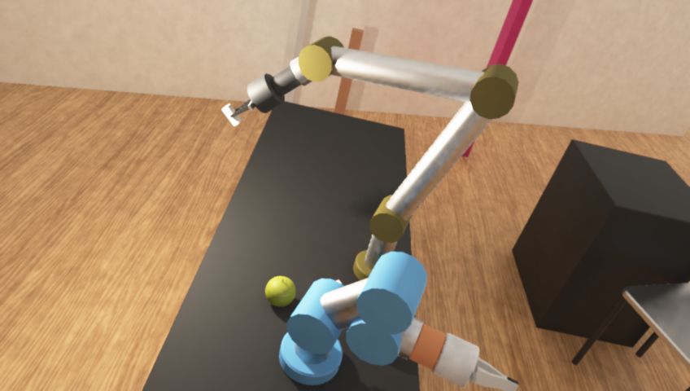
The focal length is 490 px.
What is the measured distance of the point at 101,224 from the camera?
2272mm

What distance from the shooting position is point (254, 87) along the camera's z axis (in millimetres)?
1173

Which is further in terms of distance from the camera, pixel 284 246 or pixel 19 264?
pixel 19 264

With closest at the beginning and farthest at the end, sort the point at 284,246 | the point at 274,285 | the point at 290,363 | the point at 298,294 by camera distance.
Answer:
1. the point at 290,363
2. the point at 274,285
3. the point at 298,294
4. the point at 284,246

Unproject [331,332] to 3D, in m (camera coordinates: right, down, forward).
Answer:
(-0.025, 0.253, 0.913)

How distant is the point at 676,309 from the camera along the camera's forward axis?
1.92 m

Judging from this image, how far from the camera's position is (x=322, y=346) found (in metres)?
0.94

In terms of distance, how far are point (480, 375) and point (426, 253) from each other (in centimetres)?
175.0

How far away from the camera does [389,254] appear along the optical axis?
0.90 metres

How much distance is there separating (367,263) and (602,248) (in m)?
1.26

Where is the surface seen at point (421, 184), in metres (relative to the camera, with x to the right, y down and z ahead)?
(0.170, -0.024, 1.103)

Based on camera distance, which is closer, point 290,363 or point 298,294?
point 290,363

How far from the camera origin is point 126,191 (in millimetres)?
2499

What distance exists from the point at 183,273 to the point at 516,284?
1.64m

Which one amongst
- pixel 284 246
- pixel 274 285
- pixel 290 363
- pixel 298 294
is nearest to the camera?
pixel 290 363

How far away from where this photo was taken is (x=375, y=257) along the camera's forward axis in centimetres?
124.9

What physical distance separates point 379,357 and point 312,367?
17.3 cm

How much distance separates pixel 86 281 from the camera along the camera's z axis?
199.6 cm

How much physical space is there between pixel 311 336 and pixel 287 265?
0.35m

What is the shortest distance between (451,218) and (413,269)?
2.11 m

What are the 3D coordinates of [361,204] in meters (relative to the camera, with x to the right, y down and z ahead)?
(0.053, 0.027, 1.565)

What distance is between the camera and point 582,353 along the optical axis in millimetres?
2149

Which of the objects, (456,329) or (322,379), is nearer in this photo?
(322,379)
